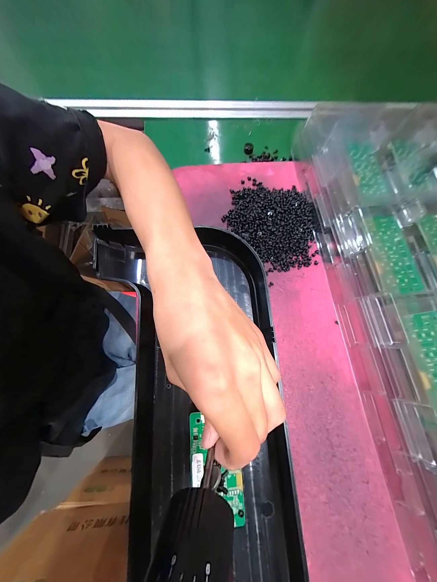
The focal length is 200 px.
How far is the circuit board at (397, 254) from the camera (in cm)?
22.3
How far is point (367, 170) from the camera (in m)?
0.251
